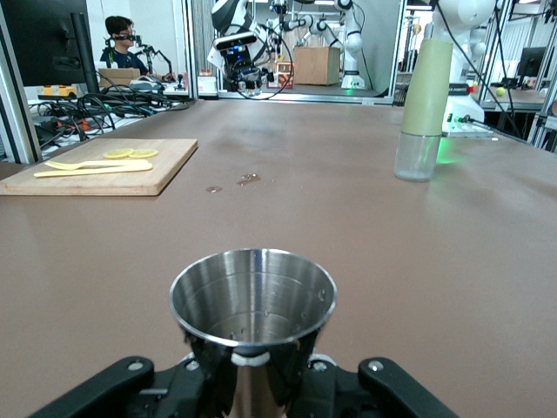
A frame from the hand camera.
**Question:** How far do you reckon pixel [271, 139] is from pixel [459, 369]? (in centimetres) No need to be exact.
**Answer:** 76 centimeters

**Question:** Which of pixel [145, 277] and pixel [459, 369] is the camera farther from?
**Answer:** pixel [145, 277]

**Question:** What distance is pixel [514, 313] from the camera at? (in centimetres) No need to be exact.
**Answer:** 29 centimeters

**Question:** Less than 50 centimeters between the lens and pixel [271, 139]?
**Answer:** nope

